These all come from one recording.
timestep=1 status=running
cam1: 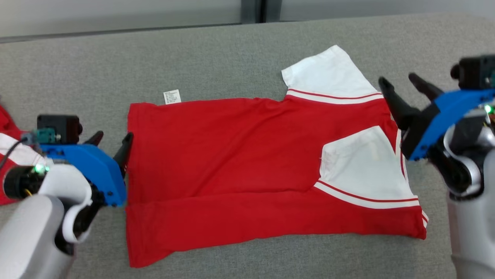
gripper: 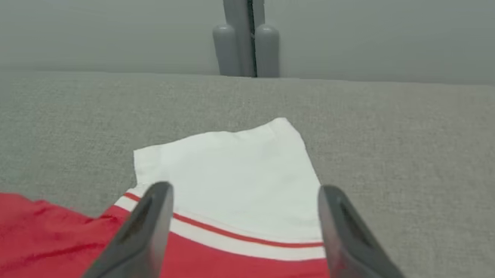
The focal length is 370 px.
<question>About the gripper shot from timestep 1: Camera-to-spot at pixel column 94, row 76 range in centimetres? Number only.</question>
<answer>39.3</answer>
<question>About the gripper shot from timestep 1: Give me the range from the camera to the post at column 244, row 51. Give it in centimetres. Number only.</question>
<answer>64.5</answer>
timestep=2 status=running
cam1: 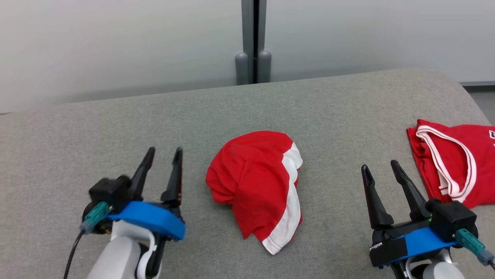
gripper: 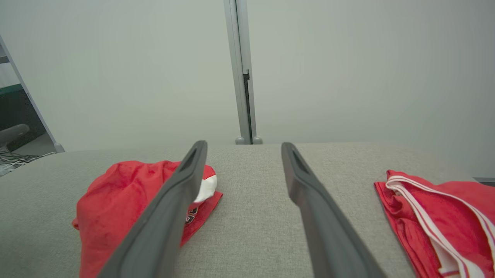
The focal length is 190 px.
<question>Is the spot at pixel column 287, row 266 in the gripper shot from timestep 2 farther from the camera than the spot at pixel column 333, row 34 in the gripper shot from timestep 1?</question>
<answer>No.</answer>
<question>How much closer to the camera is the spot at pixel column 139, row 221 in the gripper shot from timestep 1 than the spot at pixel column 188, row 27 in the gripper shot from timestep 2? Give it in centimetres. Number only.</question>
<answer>51.3</answer>
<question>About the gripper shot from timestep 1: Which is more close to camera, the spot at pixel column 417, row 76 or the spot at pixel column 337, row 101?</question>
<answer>spot at pixel column 337, row 101</answer>
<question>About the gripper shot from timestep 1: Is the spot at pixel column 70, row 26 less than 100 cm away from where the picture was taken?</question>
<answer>Yes.</answer>
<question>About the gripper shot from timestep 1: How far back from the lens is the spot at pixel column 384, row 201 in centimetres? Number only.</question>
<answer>25.0</answer>
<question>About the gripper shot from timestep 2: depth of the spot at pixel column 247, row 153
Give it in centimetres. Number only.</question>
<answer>41.9</answer>
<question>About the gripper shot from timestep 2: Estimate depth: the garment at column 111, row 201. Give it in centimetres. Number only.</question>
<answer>20.3</answer>
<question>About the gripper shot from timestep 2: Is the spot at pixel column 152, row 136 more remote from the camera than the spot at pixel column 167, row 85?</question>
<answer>Yes.</answer>
